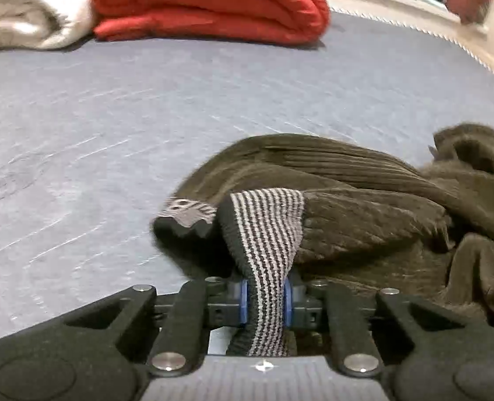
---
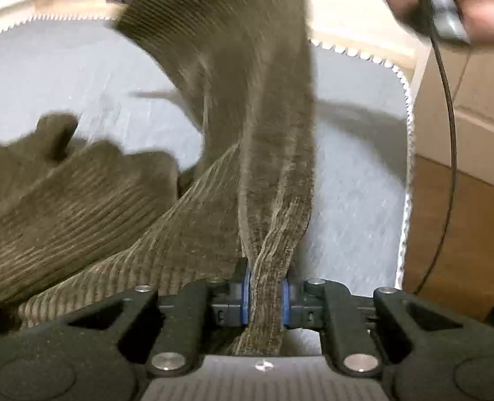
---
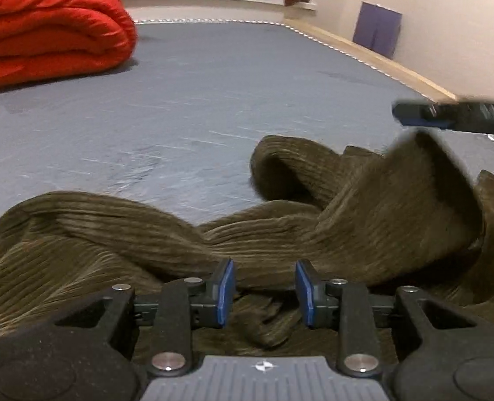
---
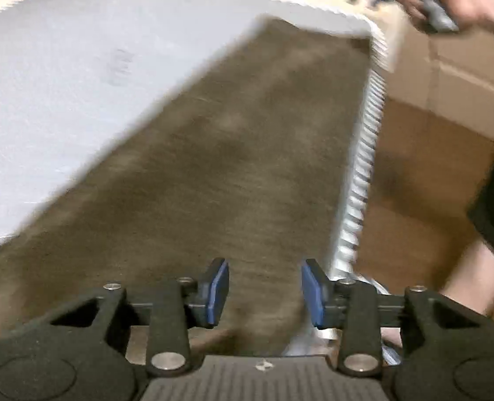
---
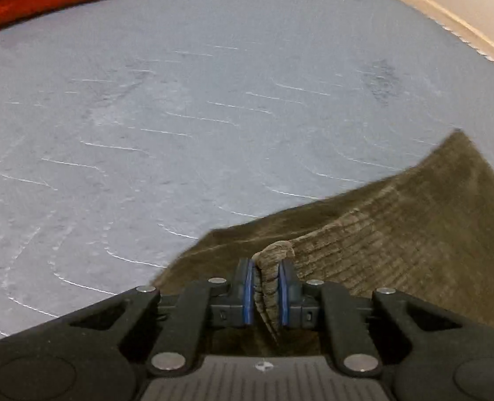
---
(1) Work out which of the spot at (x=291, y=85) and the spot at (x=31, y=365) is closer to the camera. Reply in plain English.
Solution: The nearer one is the spot at (x=31, y=365).
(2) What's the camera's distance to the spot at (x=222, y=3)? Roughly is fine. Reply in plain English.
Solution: Maybe 607 mm.
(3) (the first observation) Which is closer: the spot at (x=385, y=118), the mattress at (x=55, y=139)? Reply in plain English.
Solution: the mattress at (x=55, y=139)
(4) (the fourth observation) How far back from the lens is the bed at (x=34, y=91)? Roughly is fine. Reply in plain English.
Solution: About 457 mm.
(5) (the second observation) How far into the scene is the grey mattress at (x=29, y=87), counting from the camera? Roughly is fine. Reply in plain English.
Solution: Maybe 535 mm.
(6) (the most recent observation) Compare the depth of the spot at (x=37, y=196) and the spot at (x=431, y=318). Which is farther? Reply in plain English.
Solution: The spot at (x=37, y=196) is further away.
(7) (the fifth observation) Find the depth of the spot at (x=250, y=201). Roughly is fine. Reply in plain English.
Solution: Approximately 298 mm.
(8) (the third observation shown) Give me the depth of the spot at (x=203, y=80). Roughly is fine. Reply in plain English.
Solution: Approximately 716 mm.
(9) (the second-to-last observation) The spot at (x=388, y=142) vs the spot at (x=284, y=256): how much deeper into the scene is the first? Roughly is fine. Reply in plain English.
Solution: My estimate is 868 mm.
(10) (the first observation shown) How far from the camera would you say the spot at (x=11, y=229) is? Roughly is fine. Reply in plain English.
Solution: About 292 mm.
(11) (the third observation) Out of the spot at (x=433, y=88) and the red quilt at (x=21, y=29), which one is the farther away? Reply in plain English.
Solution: The spot at (x=433, y=88) sits farther back.
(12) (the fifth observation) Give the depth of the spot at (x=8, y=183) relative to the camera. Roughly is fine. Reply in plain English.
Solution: The camera is 280 mm from the spot at (x=8, y=183).
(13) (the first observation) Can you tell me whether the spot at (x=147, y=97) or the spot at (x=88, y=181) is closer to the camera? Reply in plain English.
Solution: The spot at (x=88, y=181) is closest.
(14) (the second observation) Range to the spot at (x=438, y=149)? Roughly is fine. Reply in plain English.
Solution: It's roughly 1139 mm from the lens.
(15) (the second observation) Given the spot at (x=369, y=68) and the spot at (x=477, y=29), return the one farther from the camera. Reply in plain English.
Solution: That would be the spot at (x=369, y=68).
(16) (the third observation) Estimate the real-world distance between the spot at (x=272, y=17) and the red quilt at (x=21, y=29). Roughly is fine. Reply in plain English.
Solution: They're about 1210 mm apart.
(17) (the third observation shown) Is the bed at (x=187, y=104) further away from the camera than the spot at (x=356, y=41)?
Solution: No.
